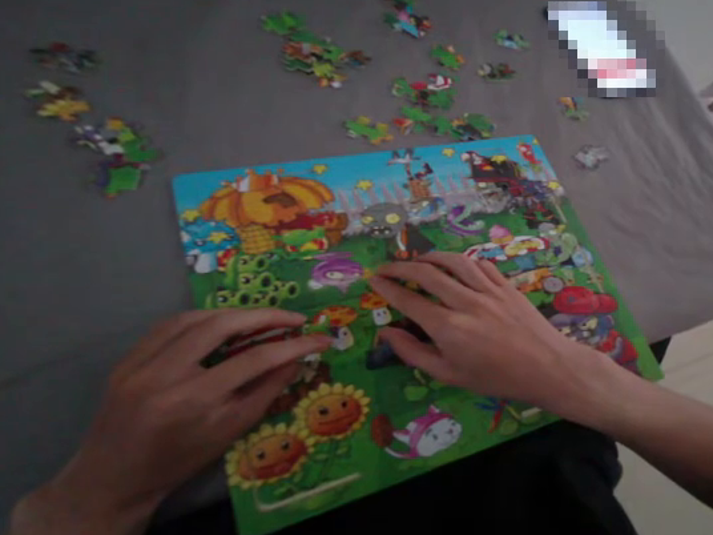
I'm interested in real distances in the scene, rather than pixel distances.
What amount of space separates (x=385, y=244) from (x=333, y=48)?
245 millimetres

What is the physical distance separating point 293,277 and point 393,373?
0.111 metres

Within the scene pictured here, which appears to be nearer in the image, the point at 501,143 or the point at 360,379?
the point at 360,379

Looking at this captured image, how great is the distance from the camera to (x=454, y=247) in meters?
0.332

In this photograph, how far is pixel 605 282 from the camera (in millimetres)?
321

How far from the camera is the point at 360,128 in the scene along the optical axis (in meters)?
0.357

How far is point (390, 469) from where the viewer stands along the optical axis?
297 millimetres

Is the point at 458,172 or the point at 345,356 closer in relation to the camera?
the point at 345,356

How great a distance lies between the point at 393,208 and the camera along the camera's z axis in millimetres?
341

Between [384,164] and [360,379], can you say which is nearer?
[360,379]

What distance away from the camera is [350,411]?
0.308 m

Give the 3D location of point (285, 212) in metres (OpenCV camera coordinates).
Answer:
(-0.049, -0.056, 0.339)

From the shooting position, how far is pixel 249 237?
1.100ft

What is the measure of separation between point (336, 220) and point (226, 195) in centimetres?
8.0

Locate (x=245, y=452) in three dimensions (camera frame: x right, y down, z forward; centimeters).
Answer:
(-5.6, 13.7, 30.2)

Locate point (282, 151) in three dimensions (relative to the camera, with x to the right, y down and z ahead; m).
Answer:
(-0.057, -0.123, 0.351)

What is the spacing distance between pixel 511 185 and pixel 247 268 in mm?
221

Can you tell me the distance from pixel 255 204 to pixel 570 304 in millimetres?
260

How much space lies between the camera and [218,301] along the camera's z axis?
32.4cm

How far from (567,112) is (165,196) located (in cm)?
35.6

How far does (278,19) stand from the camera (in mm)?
375
